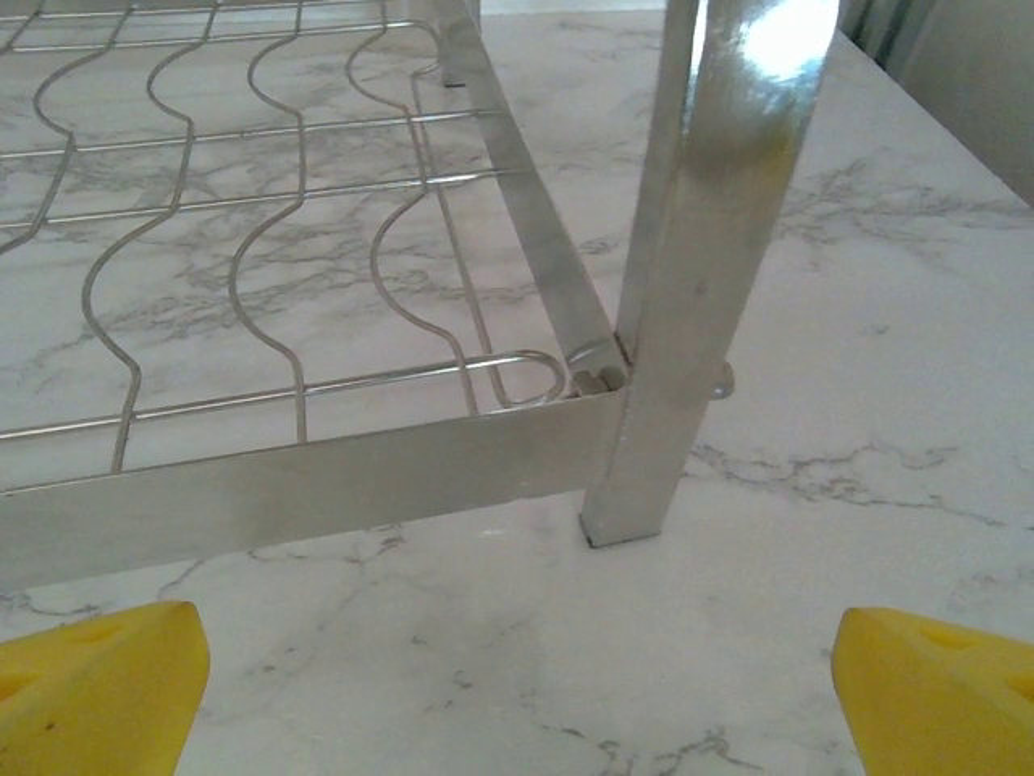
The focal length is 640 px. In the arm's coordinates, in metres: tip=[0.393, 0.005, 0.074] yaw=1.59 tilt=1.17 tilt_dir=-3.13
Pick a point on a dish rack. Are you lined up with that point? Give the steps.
Dish rack: pixel (202, 225)
Where the gripper would land if lowered straight down: (518, 743)
Gap right in the picture ≈ -0.127 m
Gap up in the picture ≈ 0.182 m
Picture right, in the arm's axes = (cos(yaw), sin(yaw)) = (cos(1.59), sin(1.59)) = (-0.019, 1.000)
Picture up, in the arm's axes = (-sin(yaw), cos(yaw)) = (-1.000, -0.019)
Move = gap right · picture right + gap up · picture up = -0.127 · (-0.019, 1.000) + 0.182 · (-1.000, -0.019) = (-0.180, -0.130) m
New position = tip + move = (0.393, 0.005) + (-0.180, -0.130) = (0.213, -0.125) m
Length of the move = √((-0.180)² + (-0.130)²) = 0.222 m
Lined up (within 0.02 m)? 0.222 ≥ 0.02, so no
